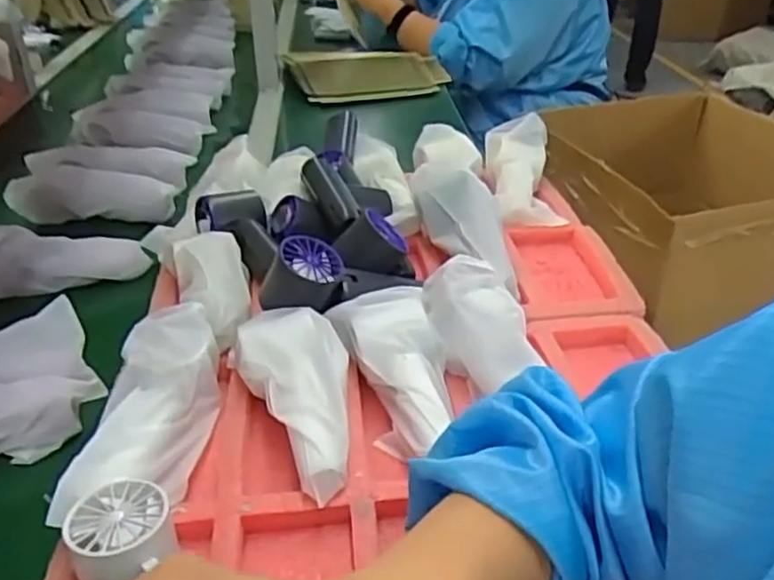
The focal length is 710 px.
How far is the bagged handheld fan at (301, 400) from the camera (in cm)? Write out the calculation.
Opposite edges: (248, 320), (342, 489)
True size: about 13.6 cm
Size in pixels = sqrt((342 - 248)^2 + (489 - 320)^2) = 193 px
Distance = focal length * true size / size in pixels = 710 * 13.6 / 193 = 50.0 cm
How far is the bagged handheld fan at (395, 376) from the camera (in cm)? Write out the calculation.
Opposite edges: (365, 294), (426, 453)
True size: about 12.6 cm
Size in pixels = sqrt((426 - 365)^2 + (453 - 294)^2) = 170 px
Distance = focal length * true size / size in pixels = 710 * 12.6 / 170 = 52.6 cm
